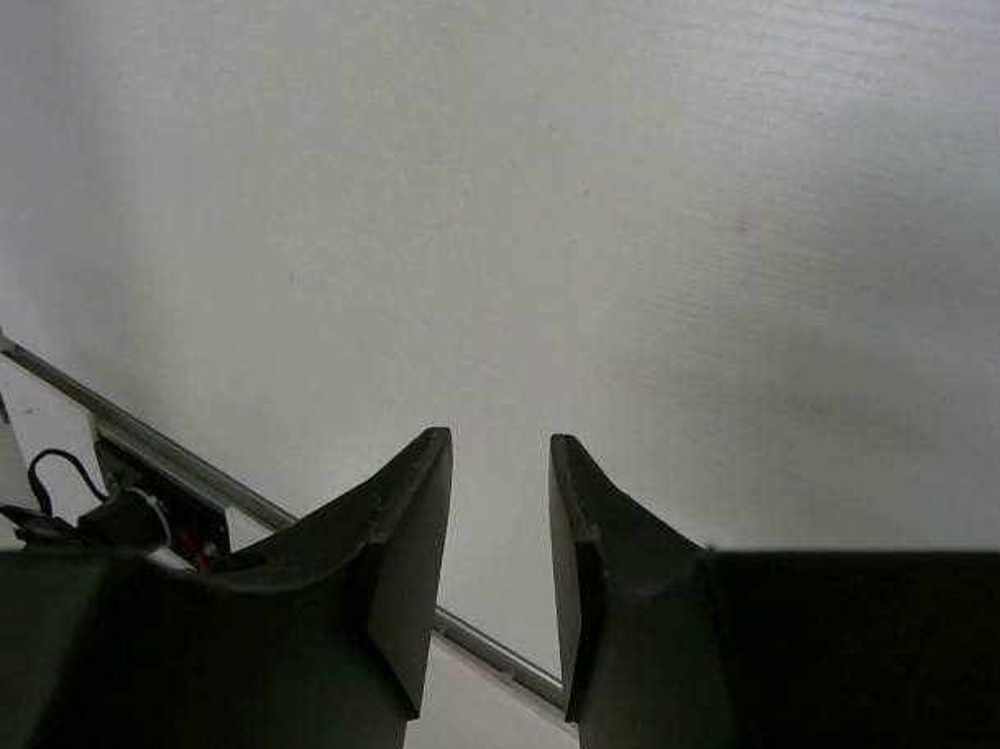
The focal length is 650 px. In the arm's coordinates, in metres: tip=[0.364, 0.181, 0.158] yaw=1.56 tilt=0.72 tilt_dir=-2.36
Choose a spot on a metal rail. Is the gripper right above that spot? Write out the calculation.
Metal rail: pixel (247, 498)
Spot straight below the gripper: (697, 299)
Offset right in the image ≈ -0.355 m
Offset up in the image ≈ -0.232 m
Image right, in the arm's axes = (cos(yaw), sin(yaw)) = (cos(1.56), sin(1.56)) = (0.011, 1.000)
Image up, in the arm's axes = (-sin(yaw), cos(yaw)) = (-1.000, 0.011)
Move = offset right × image right + offset up × image up = -0.355 × (0.011, 1.000) + (-0.232) × (-1.000, 0.011) = (0.228, -0.358) m
Target = tip + move = (0.364, 0.181) + (0.228, -0.358) = (0.592, -0.177) m
Length of the move = √(0.228² + (-0.358)²) = 0.424 m
Lined up (within 0.02 m)? 0.424 ≥ 0.02, so no
